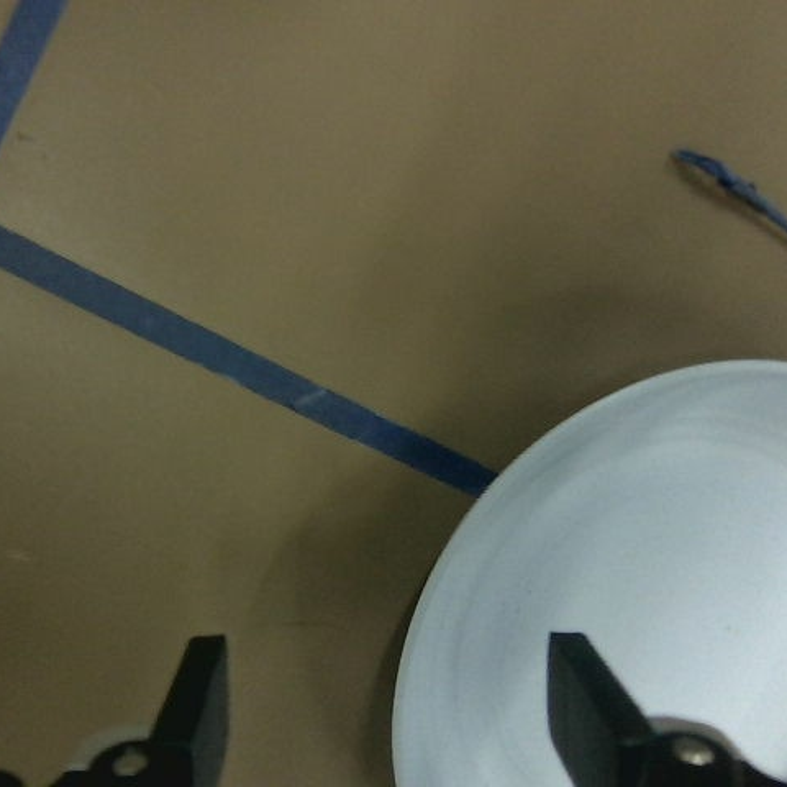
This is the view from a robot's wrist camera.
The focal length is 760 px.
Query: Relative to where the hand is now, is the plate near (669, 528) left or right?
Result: right
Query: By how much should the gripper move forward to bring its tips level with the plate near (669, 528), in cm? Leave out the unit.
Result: 8.4
